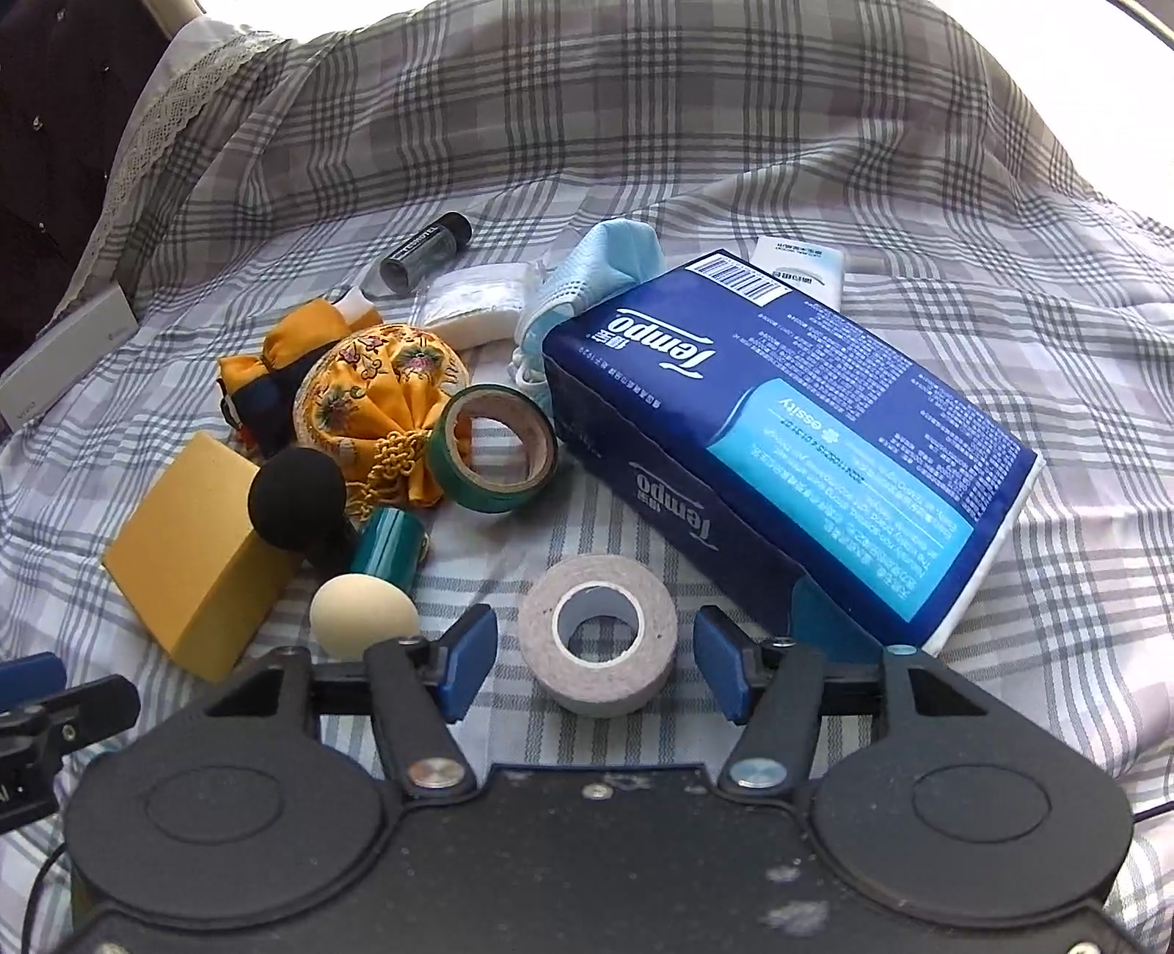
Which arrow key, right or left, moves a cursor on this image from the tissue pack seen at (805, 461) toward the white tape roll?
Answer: left
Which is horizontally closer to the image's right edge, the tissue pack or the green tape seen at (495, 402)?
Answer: the tissue pack
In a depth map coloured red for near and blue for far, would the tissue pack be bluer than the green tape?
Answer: no
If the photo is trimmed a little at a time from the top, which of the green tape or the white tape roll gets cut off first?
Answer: the green tape
